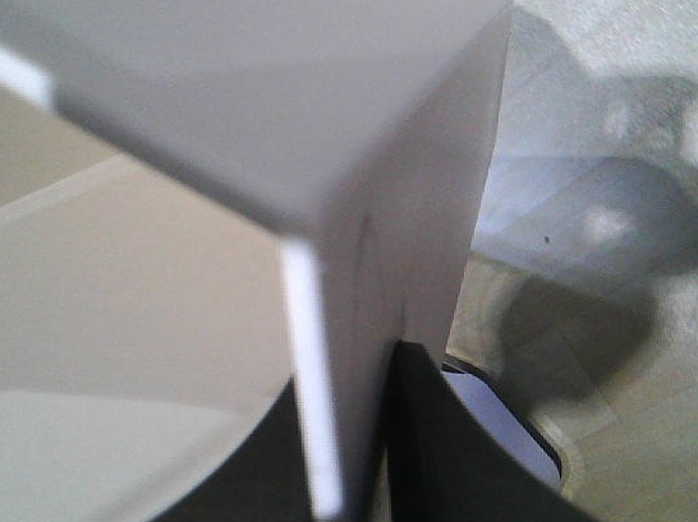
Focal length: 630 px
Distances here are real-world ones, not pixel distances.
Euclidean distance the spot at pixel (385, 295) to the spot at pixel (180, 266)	25.7 cm.
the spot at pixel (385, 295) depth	10.9 cm.
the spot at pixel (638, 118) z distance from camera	63.6 cm.
